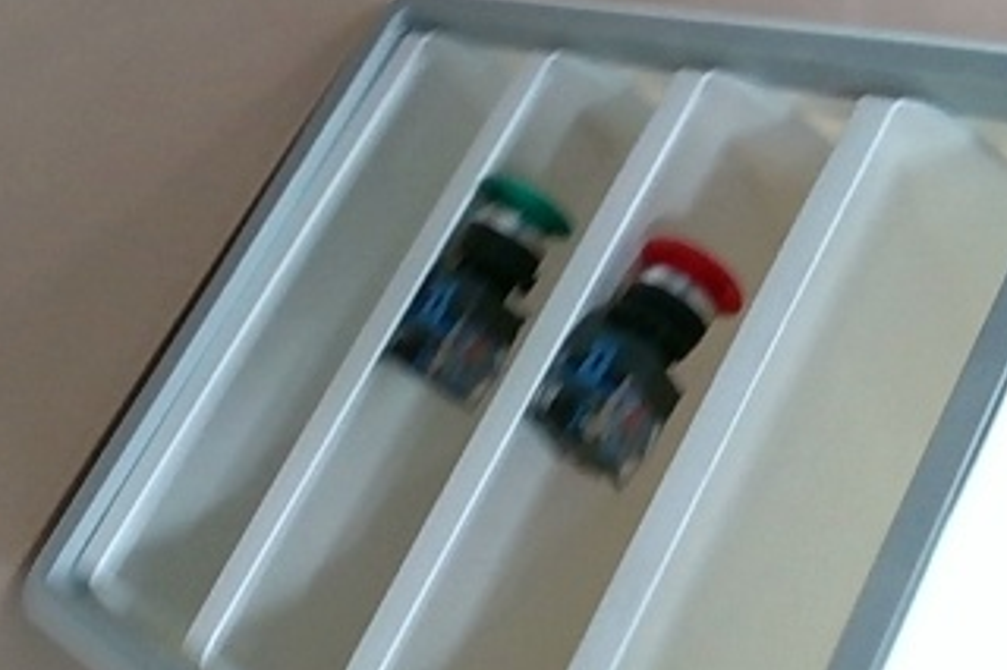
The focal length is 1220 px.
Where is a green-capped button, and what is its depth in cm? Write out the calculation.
Position in the image: (476, 275)
Opposite edges: (430, 382), (537, 190)
Size in the image = sqrt((537 - 430)**2 + (382 - 190)**2) = 220 px
Actual size ~ 7.6 cm
Depth = focal length * actual size / size in the image = 1220 * 7.6 / 220 = 42.1 cm
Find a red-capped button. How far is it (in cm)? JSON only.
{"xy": [640, 344], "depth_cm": 38.6}
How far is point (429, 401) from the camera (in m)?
0.427
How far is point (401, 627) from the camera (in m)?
0.366
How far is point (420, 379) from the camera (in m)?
0.423
